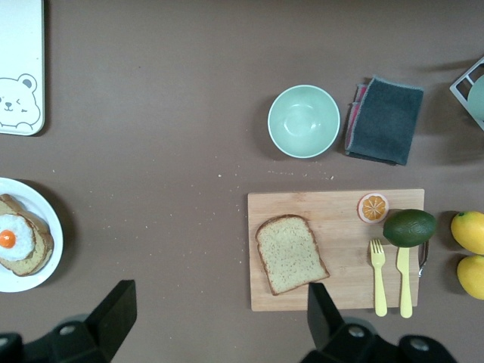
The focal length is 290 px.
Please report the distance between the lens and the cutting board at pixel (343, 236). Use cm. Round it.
55
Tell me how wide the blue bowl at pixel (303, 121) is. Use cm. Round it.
12
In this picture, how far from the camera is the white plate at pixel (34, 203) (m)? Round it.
0.55
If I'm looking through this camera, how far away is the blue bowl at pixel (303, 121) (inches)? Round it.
21
